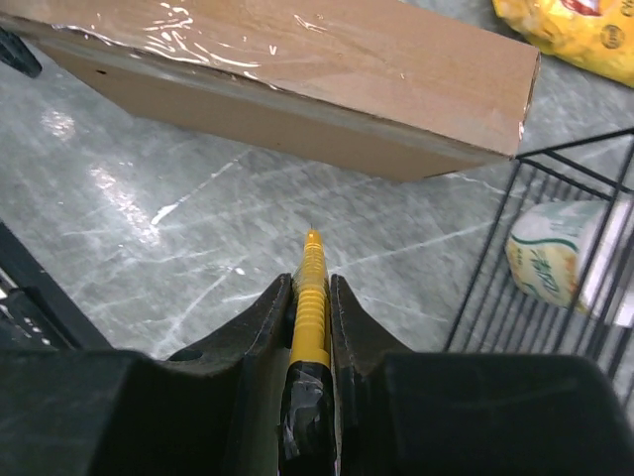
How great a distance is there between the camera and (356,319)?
9.7 cm

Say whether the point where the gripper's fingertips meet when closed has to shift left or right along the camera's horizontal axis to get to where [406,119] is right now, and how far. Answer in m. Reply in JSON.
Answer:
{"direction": "right", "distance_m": 0.046}

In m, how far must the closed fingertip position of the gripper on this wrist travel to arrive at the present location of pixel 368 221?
0.242

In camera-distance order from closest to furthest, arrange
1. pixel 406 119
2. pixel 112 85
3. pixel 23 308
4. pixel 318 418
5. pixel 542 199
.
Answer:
pixel 318 418, pixel 406 119, pixel 112 85, pixel 23 308, pixel 542 199

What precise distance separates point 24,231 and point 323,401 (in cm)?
37.3

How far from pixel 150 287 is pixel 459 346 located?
309 mm

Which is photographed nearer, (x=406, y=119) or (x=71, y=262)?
(x=406, y=119)

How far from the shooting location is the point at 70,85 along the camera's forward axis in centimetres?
34.2

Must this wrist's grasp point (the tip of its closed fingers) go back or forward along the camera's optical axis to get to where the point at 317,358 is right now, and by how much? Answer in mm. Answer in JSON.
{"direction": "back", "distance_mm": 55}

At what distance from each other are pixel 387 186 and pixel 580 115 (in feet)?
0.741

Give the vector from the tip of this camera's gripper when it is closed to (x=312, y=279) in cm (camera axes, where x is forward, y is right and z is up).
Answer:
(-1.2, 0.1, 0.3)

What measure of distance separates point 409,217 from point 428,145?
179mm

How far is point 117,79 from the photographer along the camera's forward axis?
0.224 meters

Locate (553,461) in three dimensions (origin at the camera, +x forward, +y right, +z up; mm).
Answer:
(28, 17, -17)

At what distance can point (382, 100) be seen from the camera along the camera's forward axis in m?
0.191

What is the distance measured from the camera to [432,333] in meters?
0.398

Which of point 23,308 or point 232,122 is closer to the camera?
point 232,122

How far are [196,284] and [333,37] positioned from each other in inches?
10.16

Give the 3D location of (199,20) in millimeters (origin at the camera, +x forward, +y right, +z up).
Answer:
(177, -57, 99)

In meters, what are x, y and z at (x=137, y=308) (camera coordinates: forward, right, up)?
(0.358, -0.173, -0.067)

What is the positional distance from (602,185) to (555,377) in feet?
1.583

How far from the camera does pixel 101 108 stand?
34.6cm

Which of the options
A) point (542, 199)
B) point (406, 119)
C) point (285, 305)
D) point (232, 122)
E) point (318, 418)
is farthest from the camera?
point (542, 199)

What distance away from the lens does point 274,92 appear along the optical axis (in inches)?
7.39

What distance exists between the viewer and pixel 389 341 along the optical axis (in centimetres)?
8.4

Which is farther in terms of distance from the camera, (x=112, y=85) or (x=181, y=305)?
(x=181, y=305)

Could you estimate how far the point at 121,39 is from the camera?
0.564 feet
